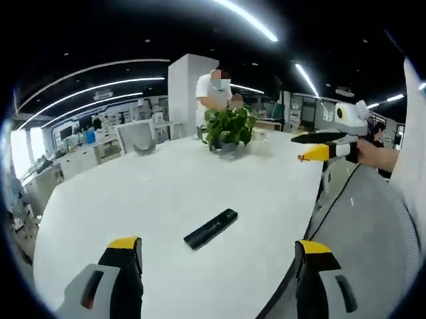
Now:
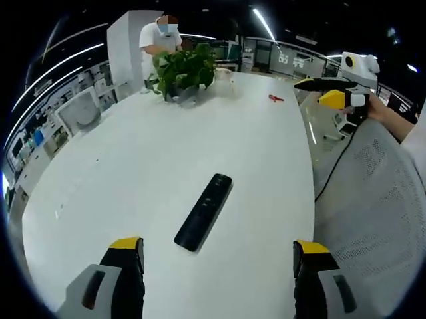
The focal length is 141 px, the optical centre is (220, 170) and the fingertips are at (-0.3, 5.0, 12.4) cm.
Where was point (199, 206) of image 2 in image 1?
[209, 224]
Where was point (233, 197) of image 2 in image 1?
[235, 226]
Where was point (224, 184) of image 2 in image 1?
[231, 216]
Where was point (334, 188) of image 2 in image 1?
[327, 229]
